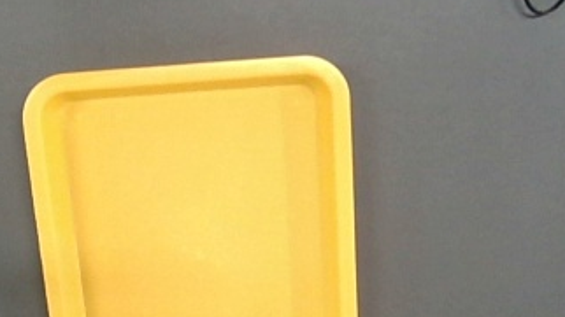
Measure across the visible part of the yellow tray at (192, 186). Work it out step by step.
Actual size ≈ 26.7 cm
Edge pixels: (42, 263), (354, 241)
Size in the image = sqrt((354 - 42)^2 + (263 - 241)^2) = 313 px
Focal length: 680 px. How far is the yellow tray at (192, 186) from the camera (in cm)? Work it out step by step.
Distance from the camera = focal length * actual size / size in the image = 680 * 26.7 / 313 = 58.0 cm
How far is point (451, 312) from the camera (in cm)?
62.7
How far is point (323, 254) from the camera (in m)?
0.609
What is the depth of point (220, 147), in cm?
58.7
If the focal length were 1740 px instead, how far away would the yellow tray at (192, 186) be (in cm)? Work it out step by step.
Distance from the camera = focal length * actual size / size in the image = 1740 * 26.7 / 313 = 148.4 cm
